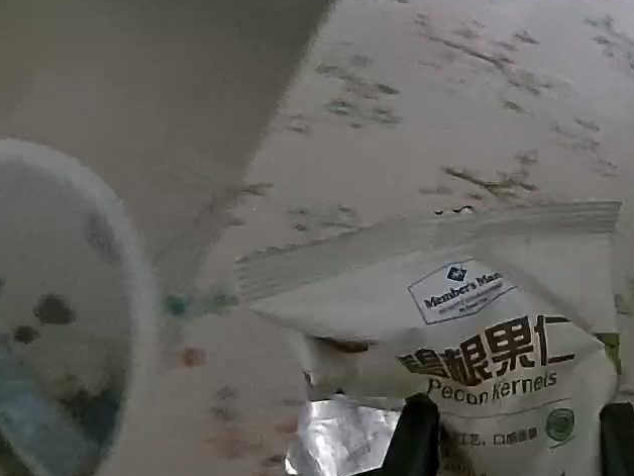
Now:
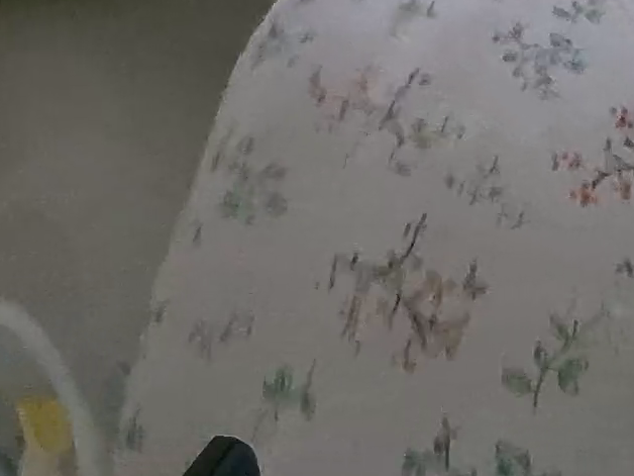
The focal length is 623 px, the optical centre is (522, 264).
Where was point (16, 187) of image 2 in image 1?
[31, 100]
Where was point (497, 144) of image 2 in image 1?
[593, 107]
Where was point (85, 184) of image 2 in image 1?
[103, 110]
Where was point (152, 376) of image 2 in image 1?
[244, 246]
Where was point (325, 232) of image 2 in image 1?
[437, 147]
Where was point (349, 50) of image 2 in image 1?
[457, 2]
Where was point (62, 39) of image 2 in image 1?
out of view
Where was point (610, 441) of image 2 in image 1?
out of view
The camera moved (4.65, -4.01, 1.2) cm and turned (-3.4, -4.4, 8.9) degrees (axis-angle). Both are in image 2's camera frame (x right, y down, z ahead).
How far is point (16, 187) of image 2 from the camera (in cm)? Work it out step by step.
Same point in image 1: (31, 100)
Lens distortion: too large to triangulate
Depth by eye ≈ 51.1 cm
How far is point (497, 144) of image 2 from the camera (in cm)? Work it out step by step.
Same point in image 1: (593, 107)
Lens distortion: small
With the camera's turn undone = (593, 107) rotated by (3.4, 4.4, -8.9) degrees = (615, 52)
Shift in x = 615 - 497 = 118 px
Pixels from centre = 615 - 522 = 93 px
Depth = (focal length * move right - pixels from centre * move ahead) / shift = (623 * 4.65 - 93 * 1.2) / 118 = (2896.95 - 111.6) / 118 = 2785.35 / 118 = 23.6 cm
